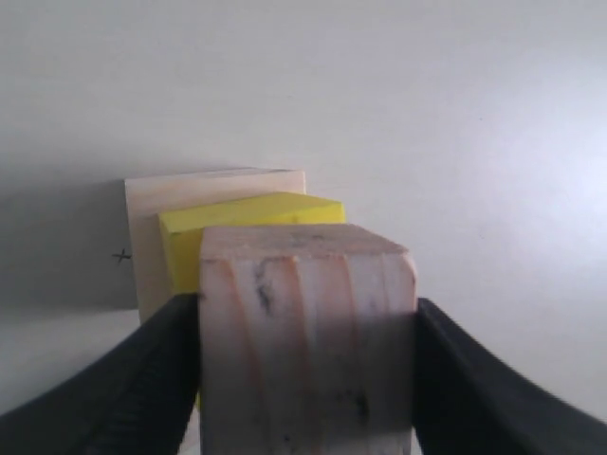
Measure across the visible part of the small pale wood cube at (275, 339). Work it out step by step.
Actual size ≈ 4.6 cm
Endpoints: (202, 339), (412, 339)
Size in the image = 412 - 202 = 210 px
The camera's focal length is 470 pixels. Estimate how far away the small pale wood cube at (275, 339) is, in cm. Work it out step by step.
Distance = focal length * actual size / size in the image = 470 * 4.6 / 210 = 10.3 cm
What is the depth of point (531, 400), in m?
0.074
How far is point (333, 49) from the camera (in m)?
0.305
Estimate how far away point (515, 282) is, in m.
0.382
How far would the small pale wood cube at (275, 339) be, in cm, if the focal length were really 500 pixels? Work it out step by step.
Distance = focal length * actual size / size in the image = 500 * 4.6 / 210 = 11.0 cm
